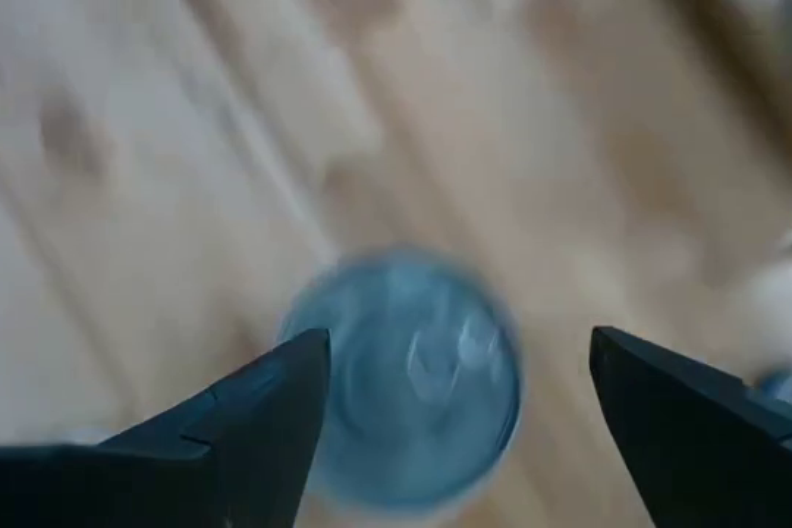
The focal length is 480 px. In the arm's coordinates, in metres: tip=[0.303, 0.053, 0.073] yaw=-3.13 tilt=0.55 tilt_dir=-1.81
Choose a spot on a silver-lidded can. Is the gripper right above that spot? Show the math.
Silver-lidded can: at (424, 389)
Spot straight below the gripper: (417, 346)
Error right in the image ≈ 0.003 m
Error up in the image ≈ -0.017 m
Image right, in the arm's axes = (cos(yaw), sin(yaw)) = (cos(-3.13), sin(-3.13)) = (-1.000, -0.012)
Image up, in the arm's axes = (-sin(yaw), cos(yaw)) = (0.012, -1.000)
Move = error right × image right + error up × image up = 0.003 × (-1.000, -0.012) + (-0.017) × (0.012, -1.000) = (-0.003, 0.017) m
New position = tip + move = (0.303, 0.053) + (-0.003, 0.017) = (0.300, 0.070) m
Length of the move = √((-0.003)² + 0.017²) = 0.017 m
Lined up (within 0.02 m)? 0.017 < 0.02, so yes
